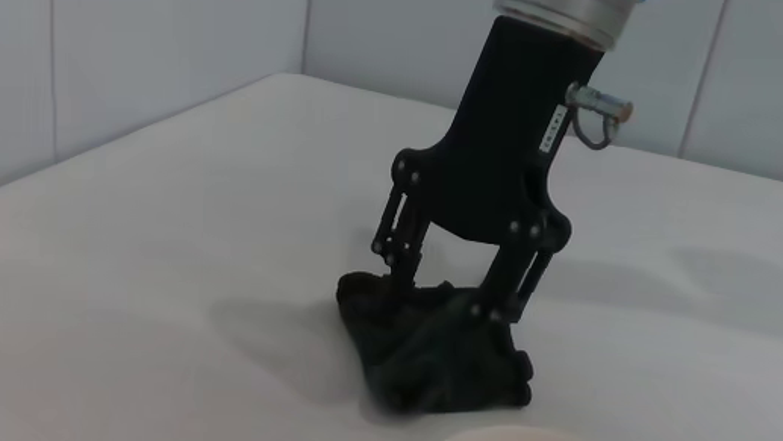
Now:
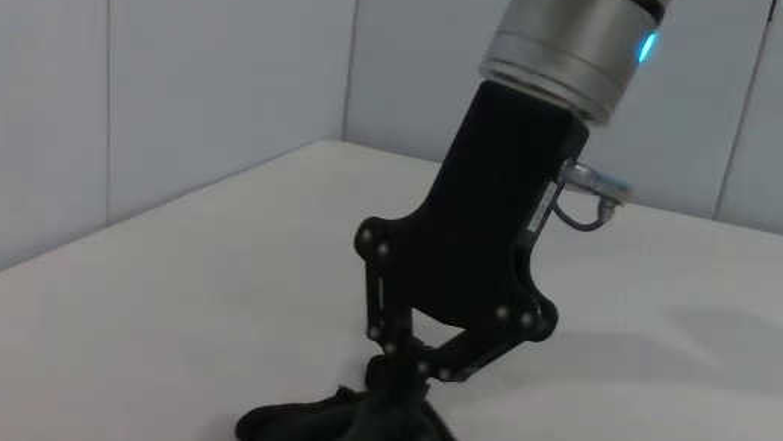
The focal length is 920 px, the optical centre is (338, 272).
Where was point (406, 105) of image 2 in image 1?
[369, 37]
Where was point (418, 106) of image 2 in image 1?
[381, 39]
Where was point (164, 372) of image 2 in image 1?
[120, 318]
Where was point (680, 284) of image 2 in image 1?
[647, 223]
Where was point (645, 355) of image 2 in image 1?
[614, 296]
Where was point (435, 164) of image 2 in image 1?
[398, 100]
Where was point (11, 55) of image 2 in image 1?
out of view
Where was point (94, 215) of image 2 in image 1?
[43, 152]
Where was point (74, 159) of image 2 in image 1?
[20, 92]
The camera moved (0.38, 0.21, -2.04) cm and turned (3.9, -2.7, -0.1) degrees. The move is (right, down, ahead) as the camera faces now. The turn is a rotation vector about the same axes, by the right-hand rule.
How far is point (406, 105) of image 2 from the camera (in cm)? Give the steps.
Match in image 1: (369, 37)
Lens distortion: small
Corrected for the turn = (369, 37) rotated by (-3.9, 2.7, 0.1) degrees = (412, 102)
Parallax in x = 412 − 406 = 6 px, too small to triangulate
Estimated depth ≈ 98.5 cm
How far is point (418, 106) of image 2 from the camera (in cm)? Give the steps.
Match in image 1: (381, 39)
Lens distortion: small
Corrected for the turn = (381, 39) rotated by (-3.9, 2.7, 0.1) degrees = (424, 104)
Parallax in x = 424 − 418 = 6 px, too small to triangulate
Estimated depth ≈ 98.0 cm
